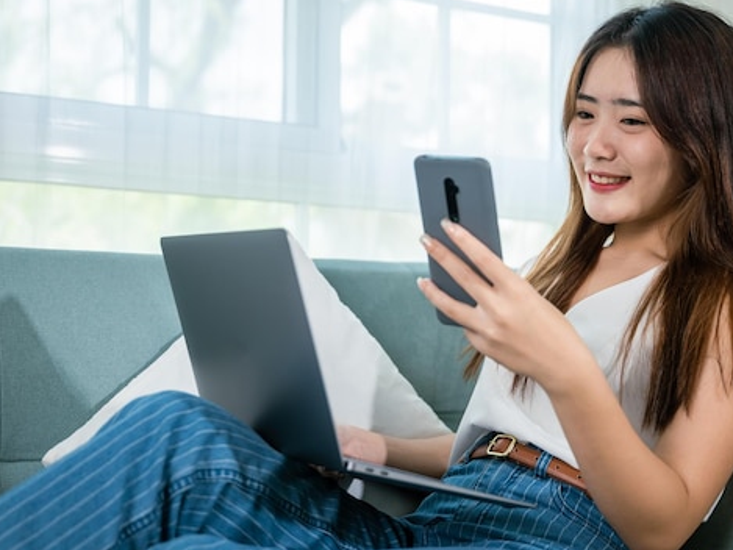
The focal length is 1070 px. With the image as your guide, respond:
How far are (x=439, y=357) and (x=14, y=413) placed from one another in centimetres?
76

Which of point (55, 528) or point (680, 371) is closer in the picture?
point (55, 528)

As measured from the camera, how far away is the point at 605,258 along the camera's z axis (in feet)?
5.11

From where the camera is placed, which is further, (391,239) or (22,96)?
(391,239)

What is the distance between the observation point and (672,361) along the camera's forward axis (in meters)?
1.24

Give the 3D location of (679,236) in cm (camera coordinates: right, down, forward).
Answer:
(41, -5, 138)

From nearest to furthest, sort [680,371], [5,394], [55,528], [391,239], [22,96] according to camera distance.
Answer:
1. [55,528]
2. [680,371]
3. [5,394]
4. [22,96]
5. [391,239]

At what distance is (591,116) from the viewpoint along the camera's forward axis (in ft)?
4.78

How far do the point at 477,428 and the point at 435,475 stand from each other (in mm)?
133

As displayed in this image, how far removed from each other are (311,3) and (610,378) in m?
1.39

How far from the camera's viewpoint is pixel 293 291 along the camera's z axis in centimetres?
104

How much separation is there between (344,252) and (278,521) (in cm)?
141

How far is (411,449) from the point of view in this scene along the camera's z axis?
1516mm

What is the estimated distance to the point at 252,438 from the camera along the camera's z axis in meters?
1.16

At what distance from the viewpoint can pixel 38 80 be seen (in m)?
2.14

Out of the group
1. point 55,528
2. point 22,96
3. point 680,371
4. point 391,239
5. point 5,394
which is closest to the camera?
point 55,528

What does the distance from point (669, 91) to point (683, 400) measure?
0.40 metres

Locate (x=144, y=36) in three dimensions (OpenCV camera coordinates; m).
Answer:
(-0.46, -0.49, 2.25)

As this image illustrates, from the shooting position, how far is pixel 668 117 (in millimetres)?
1348

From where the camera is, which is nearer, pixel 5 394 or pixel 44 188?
pixel 5 394

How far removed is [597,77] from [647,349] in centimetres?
38

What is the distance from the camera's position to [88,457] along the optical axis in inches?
42.2

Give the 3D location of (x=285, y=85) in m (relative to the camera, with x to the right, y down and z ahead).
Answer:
(-0.18, -0.42, 2.41)
